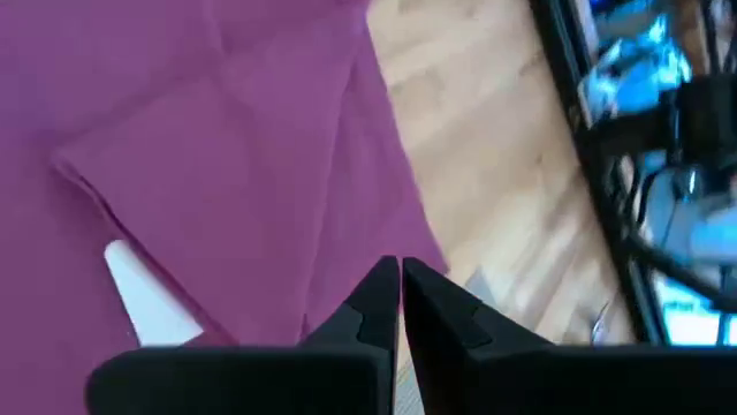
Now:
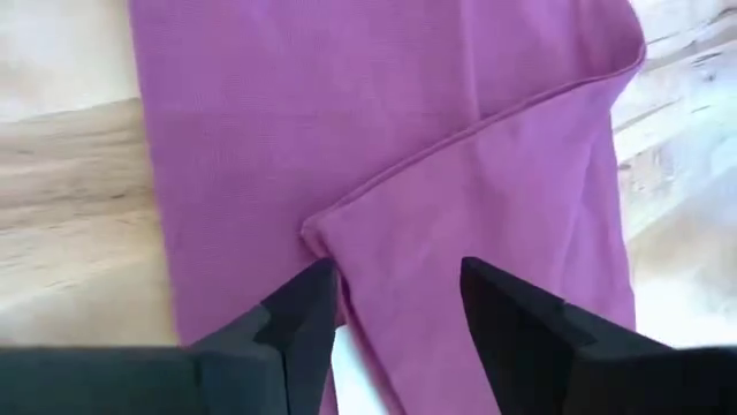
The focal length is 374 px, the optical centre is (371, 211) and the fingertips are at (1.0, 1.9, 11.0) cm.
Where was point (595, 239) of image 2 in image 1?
[376, 147]
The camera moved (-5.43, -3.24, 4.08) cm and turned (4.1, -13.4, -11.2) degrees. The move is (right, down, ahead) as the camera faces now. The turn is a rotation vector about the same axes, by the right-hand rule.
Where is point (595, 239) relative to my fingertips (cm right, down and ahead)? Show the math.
Match in image 1: (376, 147)
Lens distortion: small
Corrected for the turn = (376, 147) rotated by (-4.1, 13.4, 11.2) degrees = (475, 183)
Shift in x = 475 - 595 = -120 px
Pixels from centre = 475 - 371 = 104 px
Depth = (focal length · move right - pixels from centre · move ahead) / shift = (374 · (-5.43) - 104 · 4.08) / (-120) = (-2030.82 - 424.32) / (-120) = -2455.14 / (-120) = 20.5 cm
Right of the camera ≈ 12.5 cm
Down from the camera ≈ 1.5 cm
From the fingertips = (right, down, depth) - fingertips = (12.5, 1.5, 20.5) - (1.0, 1.9, 11.0) = (11.5, -0.4, 9.5) cm
Would closing now pinch that exact spot? no
